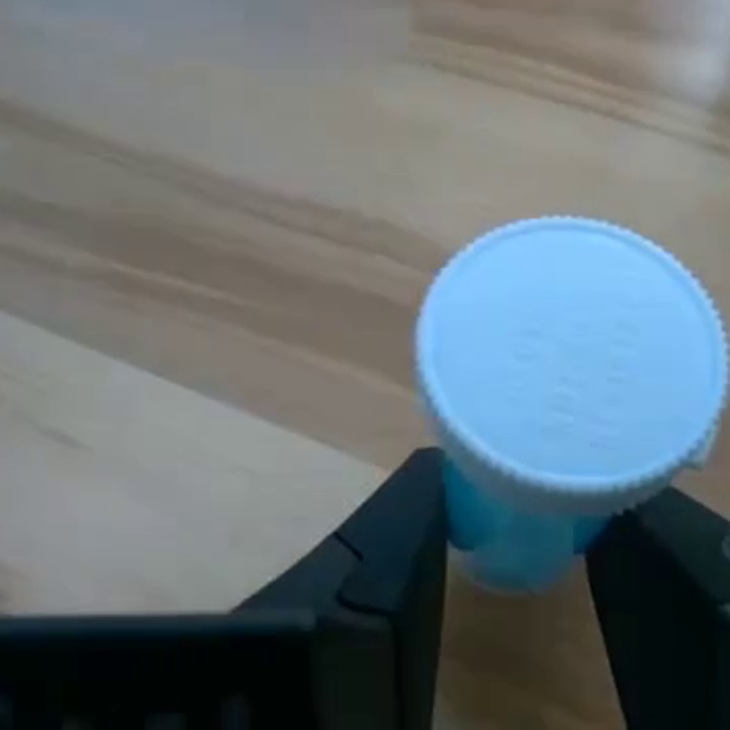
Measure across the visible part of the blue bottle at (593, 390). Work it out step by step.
Physical size ≈ 2.6 cm
Edges: (432, 424), (729, 362)
Size in the image = √((729 - 432)² + (424 - 362)²) = 303 px
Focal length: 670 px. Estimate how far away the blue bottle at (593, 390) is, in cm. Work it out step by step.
Depth = focal length · physical size / size in the image = 670 · 2.6 / 303 = 5.7 cm
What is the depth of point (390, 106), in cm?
17.4
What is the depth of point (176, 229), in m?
0.159
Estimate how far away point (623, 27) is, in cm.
18.3
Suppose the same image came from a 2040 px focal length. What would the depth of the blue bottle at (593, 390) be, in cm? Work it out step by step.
Depth = focal length · physical size / size in the image = 2040 · 2.6 / 303 = 17.5 cm
